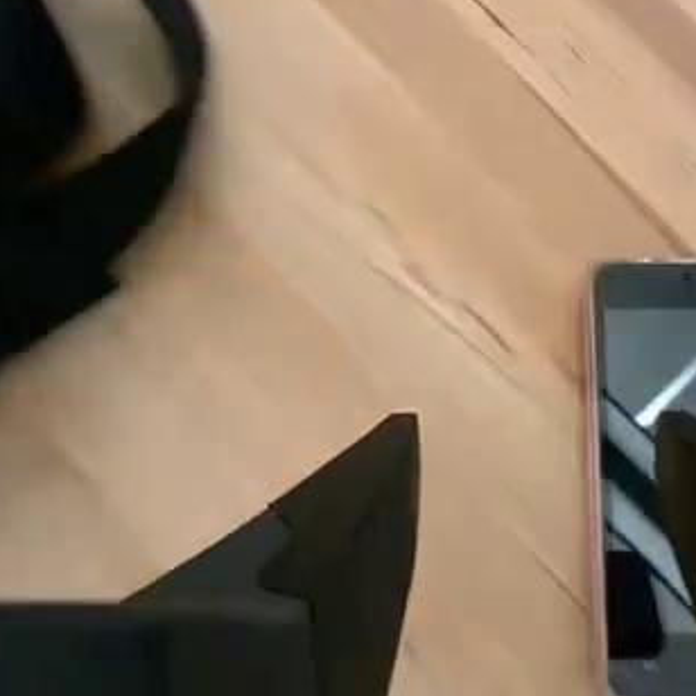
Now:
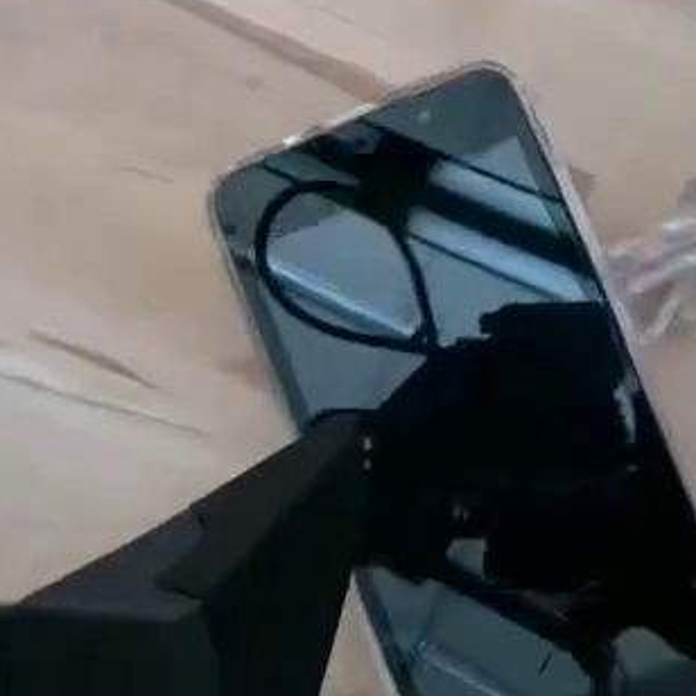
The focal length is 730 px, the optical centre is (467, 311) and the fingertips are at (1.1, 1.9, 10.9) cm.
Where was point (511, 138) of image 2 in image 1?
out of view
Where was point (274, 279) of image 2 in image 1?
[608, 329]
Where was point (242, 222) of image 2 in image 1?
[602, 292]
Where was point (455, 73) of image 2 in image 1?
out of view
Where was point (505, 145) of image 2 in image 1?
out of view
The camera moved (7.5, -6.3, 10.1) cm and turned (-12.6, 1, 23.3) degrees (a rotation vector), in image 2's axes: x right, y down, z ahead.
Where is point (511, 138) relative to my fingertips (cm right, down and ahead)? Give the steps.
Match in image 1: out of view, so can't triangulate
Depth by eye ≈ 15.0 cm
Right of the camera = (x − centre x) × depth ÷ focal length = (511 − 467) × 15.0 ÷ 730 = 0.9 cm
Down from the camera = (y − centre y) × depth ÷ focal length = (138 − 311) × 15.0 ÷ 730 = -3.6 cm
Offset = (right, down, depth) − fingertips = (0.9, -3.6, 15.0) − (1.1, 1.9, 10.9) = (-0.2, -5.5, 4.1) cm
Would closing now pinch that exact spot? no
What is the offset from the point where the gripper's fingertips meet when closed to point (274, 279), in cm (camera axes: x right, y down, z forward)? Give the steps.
Match in image 1: (608, 329)
Lens distortion: small
With the camera's turn undone = (608, 329) rotated by (12.6, -1, -23.3) degrees = (561, 115)
Shift in x = 561 − 274 = 287 px
Pixels from centre = 561 − 467 = 94 px
Depth = (focal length × move right − pixels from centre × move ahead) ÷ shift = (730 × 7.5 − 94 × 10.1) ÷ 287 = (5475 − 949.4) ÷ 287 = 4525.6 ÷ 287 = 15.8 cm
Right of the camera = (x − centre x) × depth ÷ focal length = (274 − 467) × 15.8 ÷ 730 = -4.2 cm
Down from the camera = (y − centre y) × depth ÷ focal length = (279 − 311) × 15.8 ÷ 730 = -0.7 cm
Offset = (right, down, depth) − fingertips = (-4.2, -0.7, 15.8) − (1.1, 1.9, 10.9) = (-5.3, -2.6, 4.9) cm
Would closing now pinch that exact spot? no
